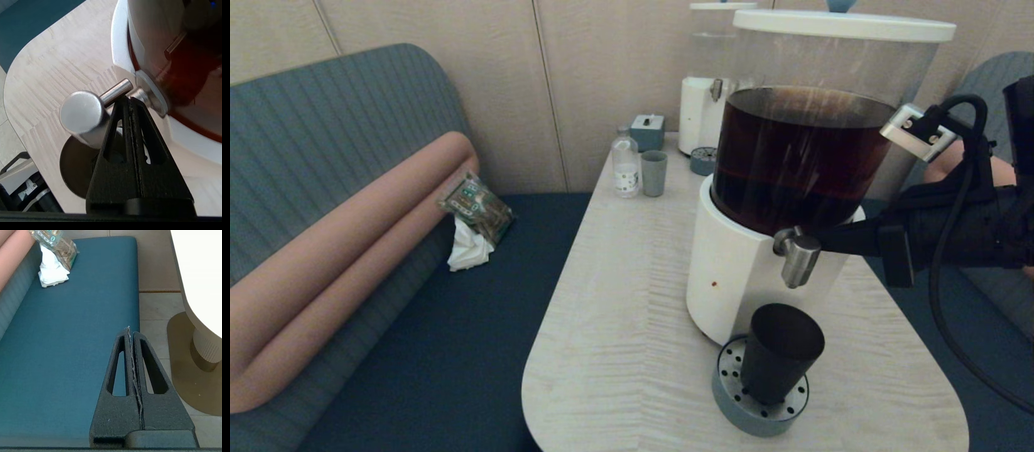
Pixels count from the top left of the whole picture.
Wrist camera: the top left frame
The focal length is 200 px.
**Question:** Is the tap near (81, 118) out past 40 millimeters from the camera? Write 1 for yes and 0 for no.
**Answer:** 1

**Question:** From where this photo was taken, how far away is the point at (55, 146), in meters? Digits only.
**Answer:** 0.379

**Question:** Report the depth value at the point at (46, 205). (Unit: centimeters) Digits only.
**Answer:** 87.3

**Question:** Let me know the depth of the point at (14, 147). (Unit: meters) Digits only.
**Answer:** 1.198

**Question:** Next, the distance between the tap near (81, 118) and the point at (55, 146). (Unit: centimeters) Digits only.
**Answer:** 29.9

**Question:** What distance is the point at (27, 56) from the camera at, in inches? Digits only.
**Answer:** 18.0

